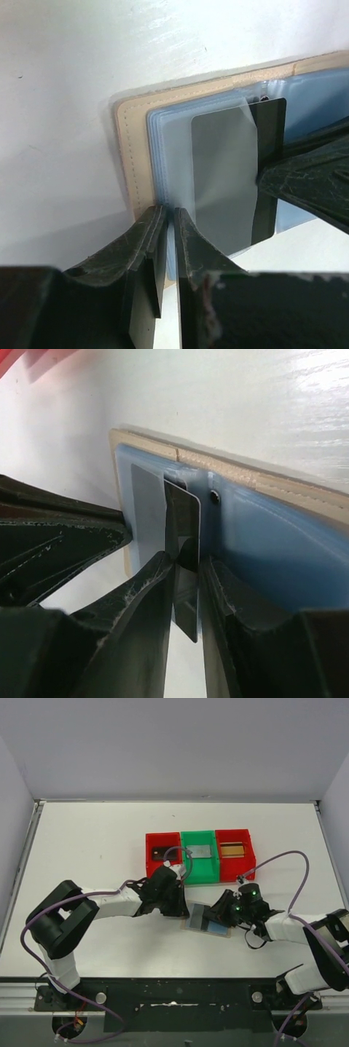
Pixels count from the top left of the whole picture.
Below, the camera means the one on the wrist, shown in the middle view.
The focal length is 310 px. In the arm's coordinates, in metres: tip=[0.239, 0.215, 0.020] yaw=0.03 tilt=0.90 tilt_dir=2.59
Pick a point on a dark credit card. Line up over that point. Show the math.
Dark credit card: pixel (182, 516)
Where the gripper would land: (186, 560)
Offset right in the picture ≈ -0.004 m
Offset up in the picture ≈ 0.021 m
Picture right, in the arm's axes = (cos(yaw), sin(yaw)) = (cos(0.03), sin(0.03)) = (1.000, 0.030)
Picture up, in the arm's axes = (-sin(yaw), cos(yaw)) = (-0.030, 1.000)
Move = offset right * picture right + offset up * picture up = -0.004 * (1.000, 0.030) + 0.021 * (-0.030, 1.000) = (-0.005, 0.021) m
Goal = tip + move = (0.239, 0.215) + (-0.005, 0.021) = (0.234, 0.236) m
Length of the move = sqrt((-0.005)^2 + 0.021^2) = 0.022 m
Lined up before moving (within 0.02 m)? 0.022 >= 0.02, so no
